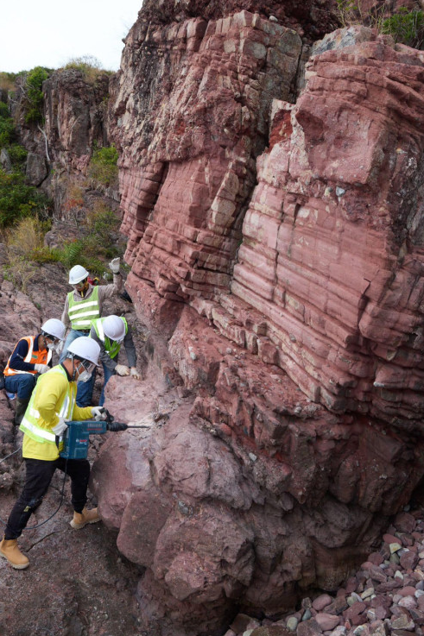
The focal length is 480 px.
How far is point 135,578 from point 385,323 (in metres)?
3.56

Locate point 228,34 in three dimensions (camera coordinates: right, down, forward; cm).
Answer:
(20, -351, 579)

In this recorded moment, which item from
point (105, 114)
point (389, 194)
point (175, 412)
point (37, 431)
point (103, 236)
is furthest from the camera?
point (105, 114)

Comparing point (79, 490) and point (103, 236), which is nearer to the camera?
point (79, 490)

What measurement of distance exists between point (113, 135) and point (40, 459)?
267 inches

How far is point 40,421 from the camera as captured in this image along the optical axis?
14.9ft

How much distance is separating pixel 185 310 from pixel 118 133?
4.58 meters

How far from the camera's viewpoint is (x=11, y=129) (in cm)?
2161

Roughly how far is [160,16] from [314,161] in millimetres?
4805

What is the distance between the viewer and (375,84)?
3.73 m

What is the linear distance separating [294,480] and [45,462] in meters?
2.36

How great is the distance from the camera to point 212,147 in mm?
5653

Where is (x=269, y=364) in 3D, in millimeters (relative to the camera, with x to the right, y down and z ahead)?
(594, 478, 4920)

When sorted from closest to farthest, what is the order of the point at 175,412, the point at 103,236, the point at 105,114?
the point at 175,412 < the point at 103,236 < the point at 105,114

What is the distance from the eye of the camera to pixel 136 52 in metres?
8.03

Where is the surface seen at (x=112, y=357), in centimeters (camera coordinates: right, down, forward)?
(-140, 56, 674)

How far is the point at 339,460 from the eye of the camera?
4.52 meters

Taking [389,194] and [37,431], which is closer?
[389,194]

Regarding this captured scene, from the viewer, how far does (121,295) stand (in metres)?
8.95

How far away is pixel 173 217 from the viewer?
629 cm

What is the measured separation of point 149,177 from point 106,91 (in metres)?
12.0

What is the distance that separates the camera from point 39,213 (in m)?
18.5
